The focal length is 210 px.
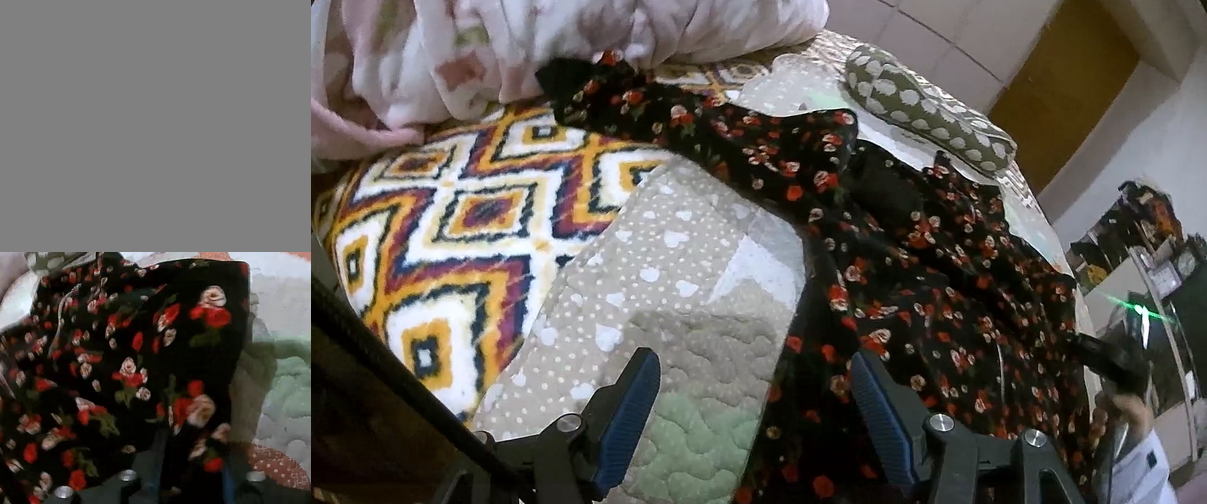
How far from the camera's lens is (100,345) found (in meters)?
0.19

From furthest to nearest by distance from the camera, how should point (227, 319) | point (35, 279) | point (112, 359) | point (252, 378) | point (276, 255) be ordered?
point (35, 279) → point (276, 255) → point (112, 359) → point (252, 378) → point (227, 319)

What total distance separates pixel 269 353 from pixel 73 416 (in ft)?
0.50

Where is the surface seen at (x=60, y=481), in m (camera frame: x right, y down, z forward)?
(-0.065, 0.066, 0.118)

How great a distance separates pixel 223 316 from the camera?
0.11m

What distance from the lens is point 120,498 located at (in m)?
0.07

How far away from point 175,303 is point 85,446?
0.362 ft

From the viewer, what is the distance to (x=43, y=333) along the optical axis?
25.6 centimetres

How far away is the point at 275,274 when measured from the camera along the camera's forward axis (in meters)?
0.18

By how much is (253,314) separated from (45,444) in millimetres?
197

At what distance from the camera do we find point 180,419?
103 millimetres

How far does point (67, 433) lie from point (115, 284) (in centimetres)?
16.8

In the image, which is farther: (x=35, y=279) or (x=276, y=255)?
(x=35, y=279)

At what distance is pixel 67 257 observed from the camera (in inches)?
15.54

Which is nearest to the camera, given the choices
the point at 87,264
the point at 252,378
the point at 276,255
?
the point at 252,378

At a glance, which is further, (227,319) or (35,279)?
(35,279)

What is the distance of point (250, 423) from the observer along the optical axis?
0.399 feet

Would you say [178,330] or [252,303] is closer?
[178,330]

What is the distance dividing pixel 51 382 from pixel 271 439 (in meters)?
0.18

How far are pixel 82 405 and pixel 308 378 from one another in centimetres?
16.7

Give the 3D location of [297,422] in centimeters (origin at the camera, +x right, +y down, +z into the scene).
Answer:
(8.8, 2.8, 10.9)

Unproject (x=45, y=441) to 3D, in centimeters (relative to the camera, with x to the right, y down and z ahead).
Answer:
(-8.2, 4.5, 13.7)

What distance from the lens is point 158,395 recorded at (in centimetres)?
12.9
